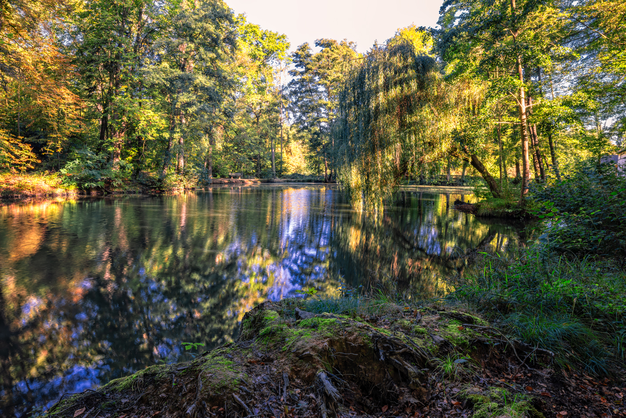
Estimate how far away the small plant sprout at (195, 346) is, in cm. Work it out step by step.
Edges: (181, 344), (204, 344)
Physical span ≈ 27.6 cm
Apparent span = 204 - 181 = 23 px
Focal length ≈ 290 px
Distance = focal length × physical span / apparent span = 290 × 27.6 / 23 = 348.0 cm
